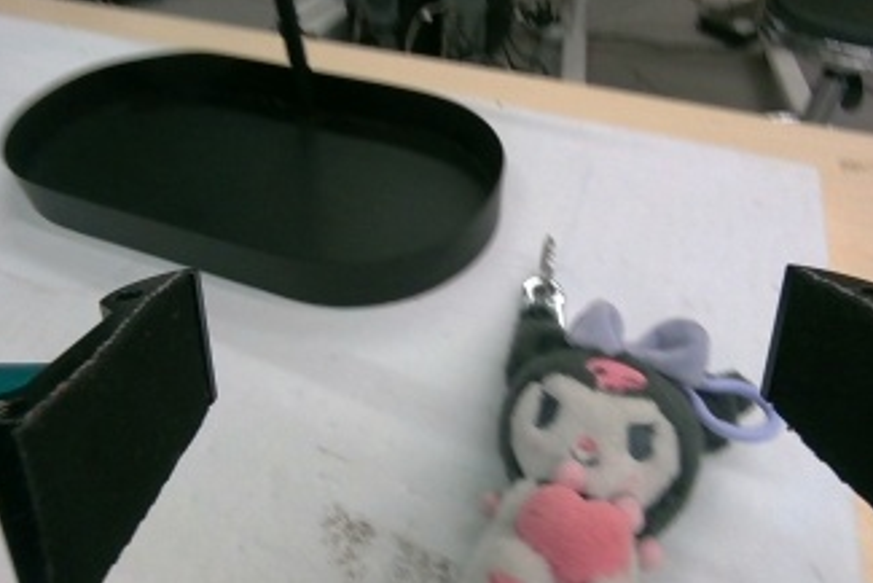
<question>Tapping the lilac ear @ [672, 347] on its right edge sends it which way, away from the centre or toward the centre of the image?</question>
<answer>Toward the centre</answer>
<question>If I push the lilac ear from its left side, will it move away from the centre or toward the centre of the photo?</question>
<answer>Away from the centre</answer>
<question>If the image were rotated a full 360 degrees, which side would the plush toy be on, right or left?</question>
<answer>Right</answer>
